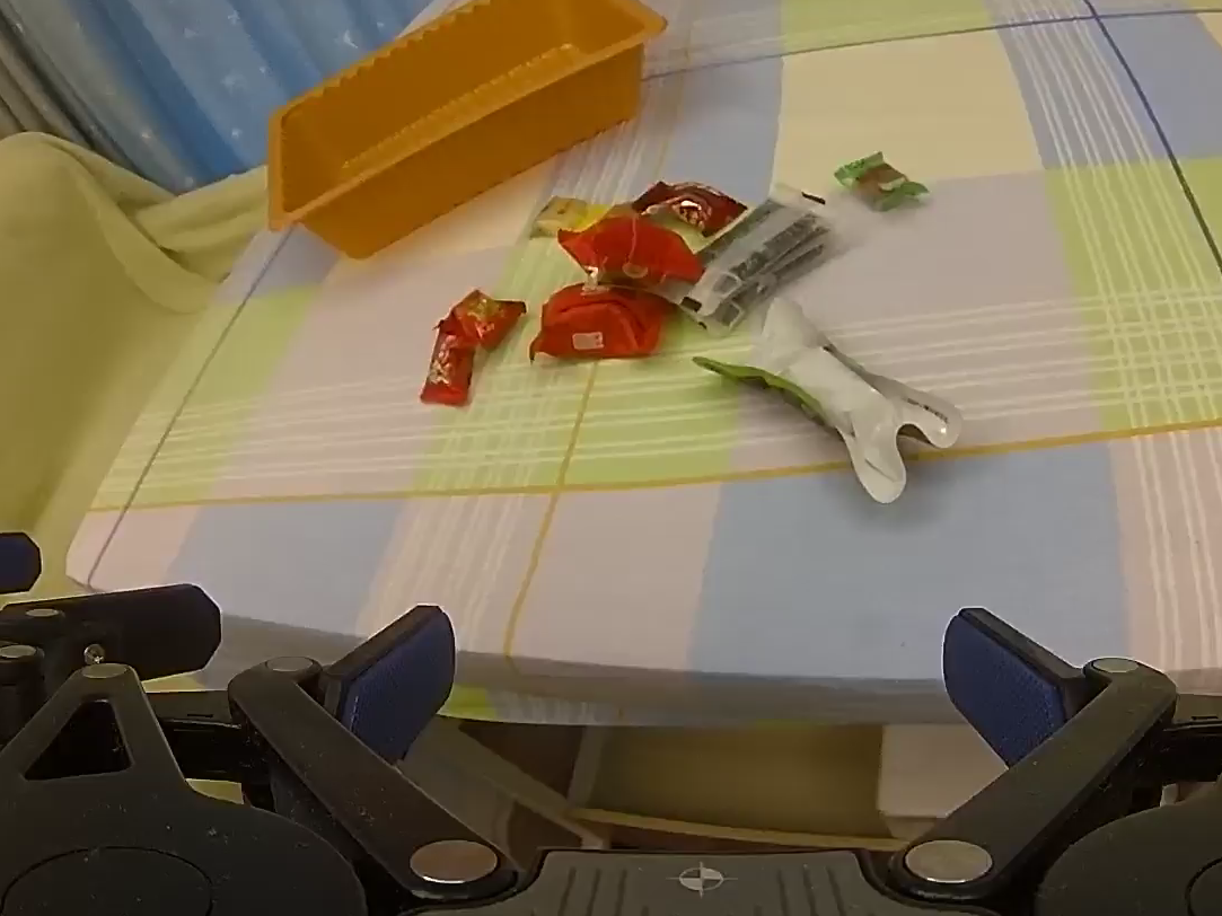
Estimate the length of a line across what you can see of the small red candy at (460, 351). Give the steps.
True span ≈ 6.3 cm
Endpoints: (426, 403), (495, 298)
Span in pixels = √((495 − 426)² + (403 − 298)²) = 126 px
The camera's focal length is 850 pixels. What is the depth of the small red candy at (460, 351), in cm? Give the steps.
Distance = focal length × true span ÷ span in pixels = 850 × 6.3 ÷ 126 = 42.5 cm
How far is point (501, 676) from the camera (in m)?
0.309
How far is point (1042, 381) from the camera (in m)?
0.315
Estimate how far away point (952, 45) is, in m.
0.501
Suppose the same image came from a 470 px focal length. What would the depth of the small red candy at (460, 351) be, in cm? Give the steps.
Distance = focal length × true span ÷ span in pixels = 470 × 6.3 ÷ 126 = 23.5 cm
